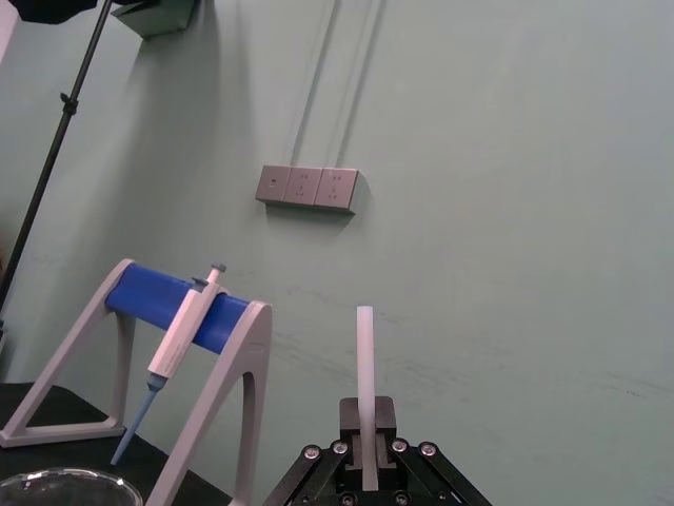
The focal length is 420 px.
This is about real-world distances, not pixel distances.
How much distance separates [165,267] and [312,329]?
1.732 ft

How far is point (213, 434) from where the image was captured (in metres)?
0.932

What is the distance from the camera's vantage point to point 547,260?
68.6cm

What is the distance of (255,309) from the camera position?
47.4 centimetres

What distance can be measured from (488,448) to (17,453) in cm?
67.1

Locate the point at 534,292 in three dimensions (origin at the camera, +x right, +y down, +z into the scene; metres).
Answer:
(0.321, 0.055, 0.685)

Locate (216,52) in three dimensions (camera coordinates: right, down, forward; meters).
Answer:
(-0.380, -0.631, 1.253)

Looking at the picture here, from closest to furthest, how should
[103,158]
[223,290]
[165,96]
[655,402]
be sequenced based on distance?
[223,290], [655,402], [165,96], [103,158]

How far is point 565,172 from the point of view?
2.295 feet

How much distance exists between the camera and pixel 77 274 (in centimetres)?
138.6

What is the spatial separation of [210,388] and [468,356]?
45.2cm

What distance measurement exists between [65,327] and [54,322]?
3.09 inches

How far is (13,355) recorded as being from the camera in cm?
148.4

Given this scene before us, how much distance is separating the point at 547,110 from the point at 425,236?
12.14 inches

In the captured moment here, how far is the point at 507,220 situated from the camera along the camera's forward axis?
0.730 m

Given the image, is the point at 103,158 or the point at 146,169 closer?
the point at 146,169

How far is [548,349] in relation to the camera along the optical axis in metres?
0.659

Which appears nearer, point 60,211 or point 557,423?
point 557,423

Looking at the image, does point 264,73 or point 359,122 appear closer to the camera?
point 359,122

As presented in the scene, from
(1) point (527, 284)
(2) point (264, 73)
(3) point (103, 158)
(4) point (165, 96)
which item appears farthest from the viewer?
(3) point (103, 158)

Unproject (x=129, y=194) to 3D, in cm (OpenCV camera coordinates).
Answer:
(-68.3, -21.0, 132.7)

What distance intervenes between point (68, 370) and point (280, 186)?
3.129 ft

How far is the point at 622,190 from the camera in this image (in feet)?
2.142
